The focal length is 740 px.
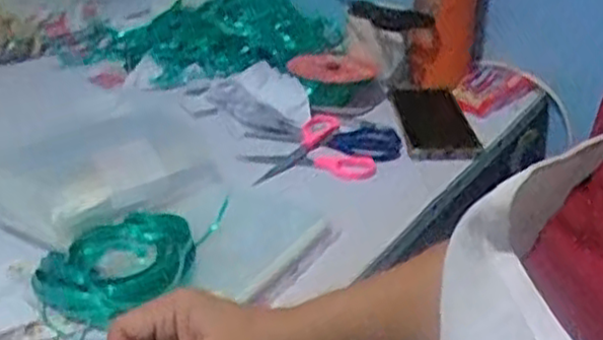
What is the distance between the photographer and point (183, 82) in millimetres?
918

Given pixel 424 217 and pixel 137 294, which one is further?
pixel 424 217

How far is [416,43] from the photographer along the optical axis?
0.91 metres

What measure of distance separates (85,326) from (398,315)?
8.94 inches

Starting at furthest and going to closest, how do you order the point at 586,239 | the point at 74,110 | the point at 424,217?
the point at 74,110, the point at 424,217, the point at 586,239

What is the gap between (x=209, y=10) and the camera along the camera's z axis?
1113 millimetres

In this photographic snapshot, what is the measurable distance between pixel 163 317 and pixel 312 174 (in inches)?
12.23

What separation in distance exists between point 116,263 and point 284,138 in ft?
0.95

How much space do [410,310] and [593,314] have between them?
0.24 meters

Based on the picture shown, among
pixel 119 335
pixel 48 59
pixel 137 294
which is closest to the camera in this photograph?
pixel 119 335

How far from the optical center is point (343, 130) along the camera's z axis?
0.82 m

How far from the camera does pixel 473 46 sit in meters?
0.92

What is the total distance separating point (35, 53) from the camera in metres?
1.03

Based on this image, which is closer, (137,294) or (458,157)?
(137,294)

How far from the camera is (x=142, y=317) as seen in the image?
472 mm

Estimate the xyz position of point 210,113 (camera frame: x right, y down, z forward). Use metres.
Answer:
(-0.109, -0.068, 0.878)

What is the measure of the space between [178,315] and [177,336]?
0.53 inches

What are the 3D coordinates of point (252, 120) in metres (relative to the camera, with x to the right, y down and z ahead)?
(-0.055, -0.056, 0.834)

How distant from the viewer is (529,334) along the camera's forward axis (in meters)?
0.29

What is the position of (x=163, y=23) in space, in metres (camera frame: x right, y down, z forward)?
(-0.214, -0.226, 1.141)

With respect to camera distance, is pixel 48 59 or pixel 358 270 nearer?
pixel 358 270

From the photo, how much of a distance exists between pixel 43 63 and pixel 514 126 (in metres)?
0.63

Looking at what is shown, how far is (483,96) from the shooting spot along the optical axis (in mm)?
903
